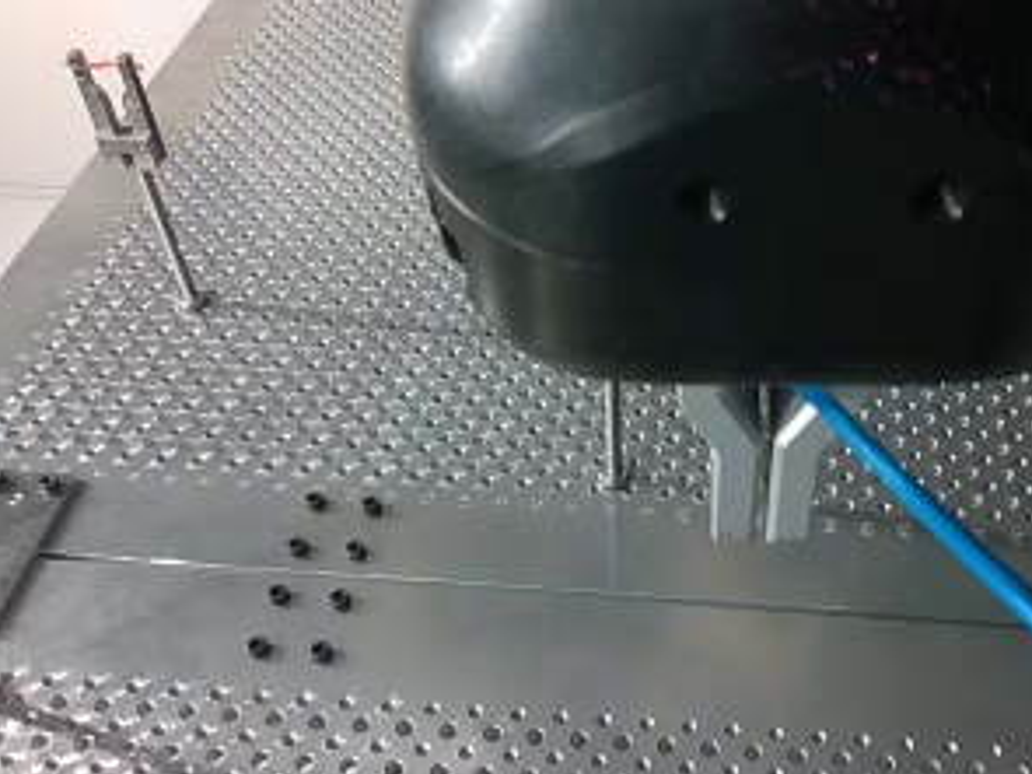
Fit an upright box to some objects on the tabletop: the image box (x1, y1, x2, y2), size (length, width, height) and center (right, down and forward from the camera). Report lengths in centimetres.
1. thin metal rod: [602, 378, 626, 490]; [2.2, 1.0, 5.7]; [5.4, 2.9, 57.1] cm

